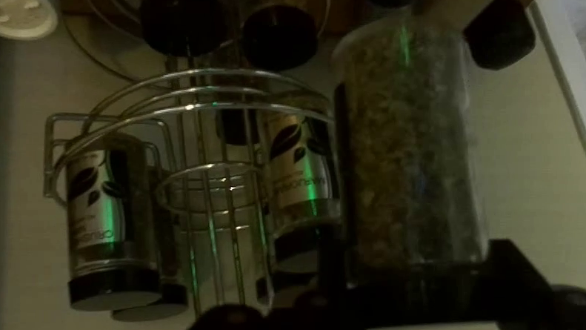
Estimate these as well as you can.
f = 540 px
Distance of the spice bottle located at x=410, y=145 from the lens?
~148 millimeters.
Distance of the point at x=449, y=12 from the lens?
~416 millimeters.
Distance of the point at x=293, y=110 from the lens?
~256 millimeters.
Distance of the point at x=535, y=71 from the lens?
~571 millimeters.
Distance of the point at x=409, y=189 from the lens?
~145 millimeters.
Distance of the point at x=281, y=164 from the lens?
~274 millimeters.
